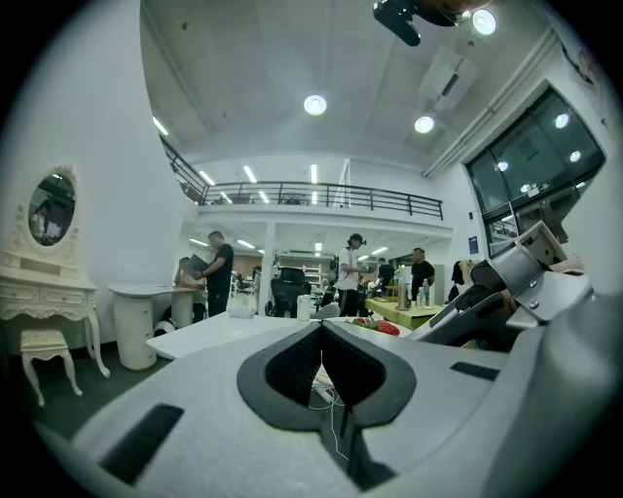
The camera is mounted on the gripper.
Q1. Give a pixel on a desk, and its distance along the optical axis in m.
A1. (x=224, y=329), 0.66 m

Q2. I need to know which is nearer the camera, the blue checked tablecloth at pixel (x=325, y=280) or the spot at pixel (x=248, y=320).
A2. Not in this picture

